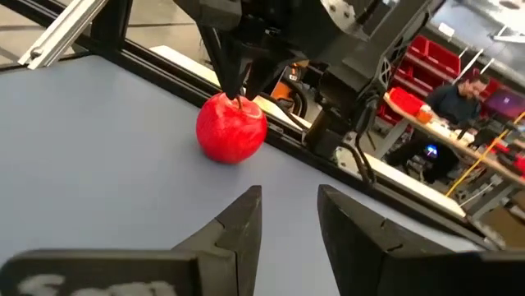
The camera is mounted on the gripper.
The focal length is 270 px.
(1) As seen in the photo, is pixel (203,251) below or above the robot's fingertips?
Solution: below
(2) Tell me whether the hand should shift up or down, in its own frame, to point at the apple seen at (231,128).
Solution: down
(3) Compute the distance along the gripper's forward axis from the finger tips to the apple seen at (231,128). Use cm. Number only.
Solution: 17.5
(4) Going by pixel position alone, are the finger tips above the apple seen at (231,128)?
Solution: no
